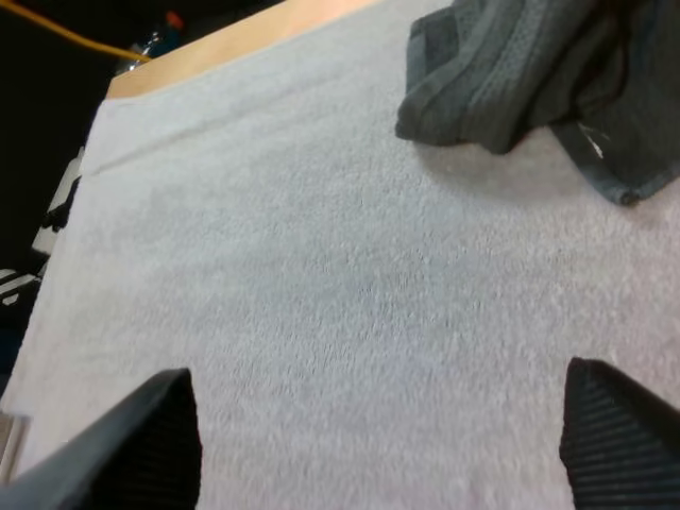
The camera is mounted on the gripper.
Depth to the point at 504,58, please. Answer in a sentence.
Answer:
The z-distance from the camera to the point at 504,58 is 0.421 meters.
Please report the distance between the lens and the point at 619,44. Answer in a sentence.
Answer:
The estimated depth of the point at 619,44 from the camera is 0.400 meters.
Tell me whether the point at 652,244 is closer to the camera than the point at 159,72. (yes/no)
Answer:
Yes.
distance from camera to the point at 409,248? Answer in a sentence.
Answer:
From the viewpoint of this photo, the point at 409,248 is 0.490 meters away.
